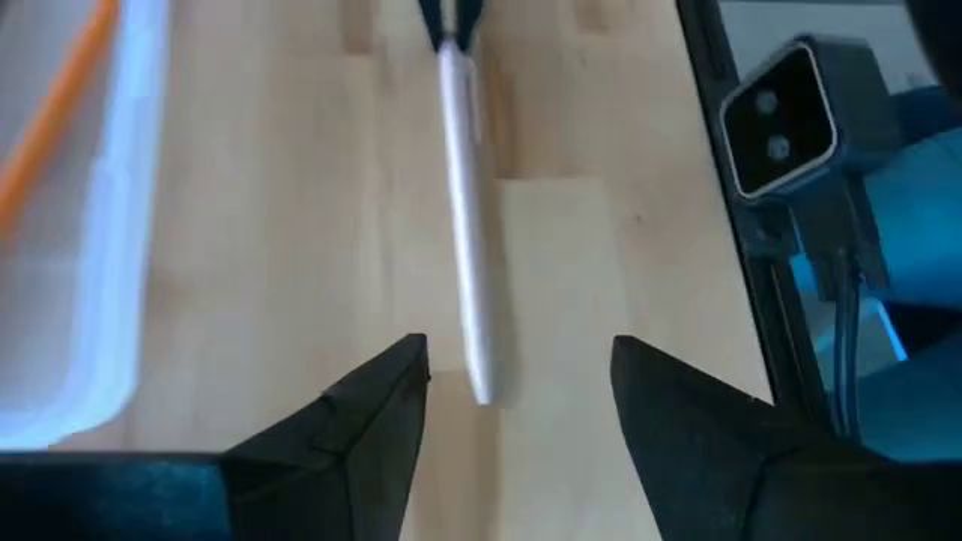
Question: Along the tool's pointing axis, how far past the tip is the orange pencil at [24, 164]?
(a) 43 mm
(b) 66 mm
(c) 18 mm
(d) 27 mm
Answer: (b)

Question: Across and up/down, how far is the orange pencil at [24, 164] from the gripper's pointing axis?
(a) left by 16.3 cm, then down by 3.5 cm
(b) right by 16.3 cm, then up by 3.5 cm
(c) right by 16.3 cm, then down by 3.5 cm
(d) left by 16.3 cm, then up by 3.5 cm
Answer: (d)

